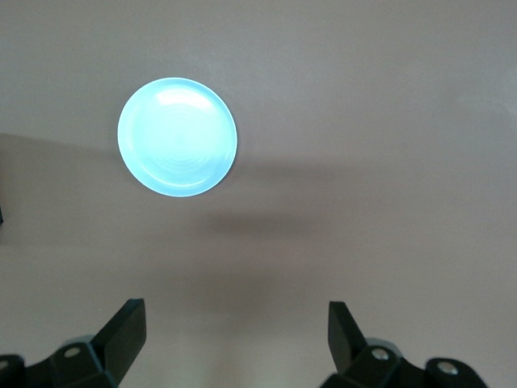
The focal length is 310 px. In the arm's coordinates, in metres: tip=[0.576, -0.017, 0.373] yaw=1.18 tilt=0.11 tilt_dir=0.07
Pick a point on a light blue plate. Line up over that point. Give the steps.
Light blue plate: pixel (176, 127)
Going straight down, the gripper lands at: (241, 183)
Offset right in the image ≈ -0.102 m
Offset up in the image ≈ 0.095 m
Image right, in the arm's axes = (cos(yaw), sin(yaw)) = (cos(1.18), sin(1.18)) = (0.381, 0.925)
Image up, in the arm's axes = (-sin(yaw), cos(yaw)) = (-0.925, 0.381)
Move = offset right × image right + offset up × image up = -0.102 × (0.381, 0.925) + 0.095 × (-0.925, 0.381) = (-0.127, -0.058) m
New position = tip + move = (0.576, -0.017) + (-0.127, -0.058) = (0.449, -0.075) m
Length of the move = √((-0.127)² + (-0.058)²) = 0.140 m
Lined up to begin with (within 0.02 m)? 0.140 ≥ 0.02, so no
